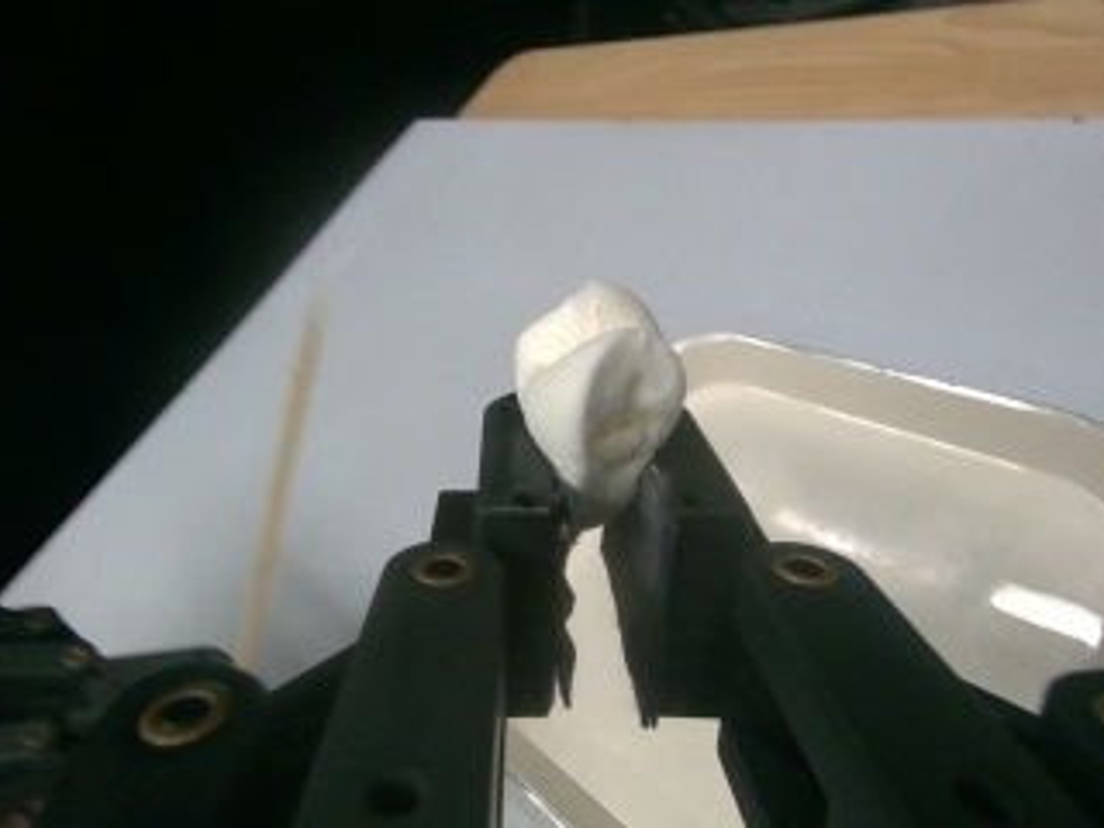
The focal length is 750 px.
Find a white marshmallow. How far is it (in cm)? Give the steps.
Pixel: (602, 401)
Opposite edges: (532, 437), (677, 358)
Apparent size = √((677 - 532)² + (437 - 358)²) = 165 px
Physical size ≈ 2.1 cm
Depth = focal length · physical size / apparent size = 750 · 2.1 / 165 = 9.5 cm
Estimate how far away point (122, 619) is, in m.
0.377
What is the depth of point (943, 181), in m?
0.263
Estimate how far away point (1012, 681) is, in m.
0.170
